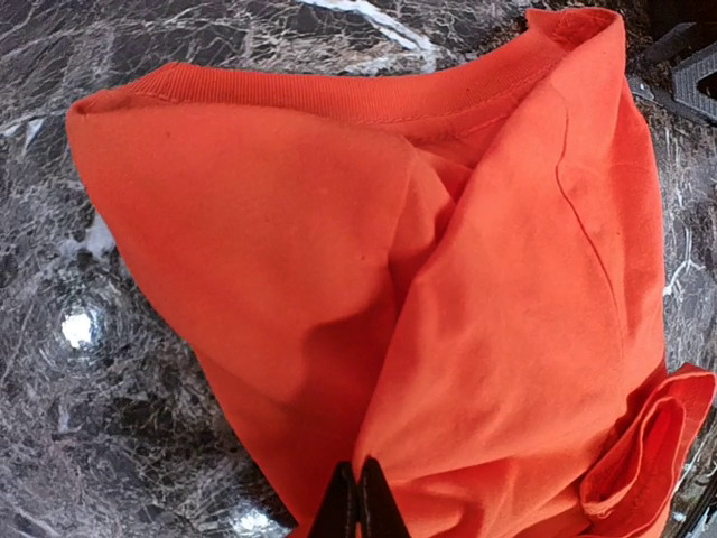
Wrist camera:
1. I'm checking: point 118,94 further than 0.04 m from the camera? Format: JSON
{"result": true}
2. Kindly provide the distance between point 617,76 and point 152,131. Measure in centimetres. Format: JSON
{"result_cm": 17.0}
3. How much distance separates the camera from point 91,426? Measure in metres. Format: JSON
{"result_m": 0.091}
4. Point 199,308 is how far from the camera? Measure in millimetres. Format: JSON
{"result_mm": 91}
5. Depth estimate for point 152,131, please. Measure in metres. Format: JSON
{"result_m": 0.076}
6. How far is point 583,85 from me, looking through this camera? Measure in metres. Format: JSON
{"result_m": 0.116}
